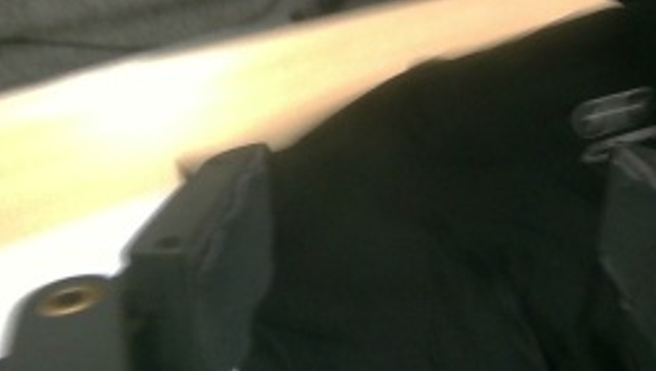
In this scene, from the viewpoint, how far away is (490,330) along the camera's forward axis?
0.842 ft

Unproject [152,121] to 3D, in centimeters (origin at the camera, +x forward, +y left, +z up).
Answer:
(32.1, 9.5, 3.6)

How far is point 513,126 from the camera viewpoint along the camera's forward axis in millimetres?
339

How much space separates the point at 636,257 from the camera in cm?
8.0

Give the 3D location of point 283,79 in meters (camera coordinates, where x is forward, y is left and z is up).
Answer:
(0.360, 0.027, 0.067)

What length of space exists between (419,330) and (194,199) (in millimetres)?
186

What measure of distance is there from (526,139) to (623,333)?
12.4cm

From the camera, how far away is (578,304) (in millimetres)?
269

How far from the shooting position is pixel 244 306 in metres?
0.085

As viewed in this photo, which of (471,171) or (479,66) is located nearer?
(471,171)

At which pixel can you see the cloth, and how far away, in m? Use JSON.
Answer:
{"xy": [442, 278], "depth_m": 0.269}

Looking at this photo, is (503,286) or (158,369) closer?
(158,369)

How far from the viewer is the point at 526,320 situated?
262 mm

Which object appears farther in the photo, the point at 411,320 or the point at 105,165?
the point at 105,165

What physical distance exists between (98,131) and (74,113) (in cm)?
1.8

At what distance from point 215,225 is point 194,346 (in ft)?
0.051

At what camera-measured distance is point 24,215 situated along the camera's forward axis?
27.4cm

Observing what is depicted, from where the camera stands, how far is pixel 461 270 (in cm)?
27.4
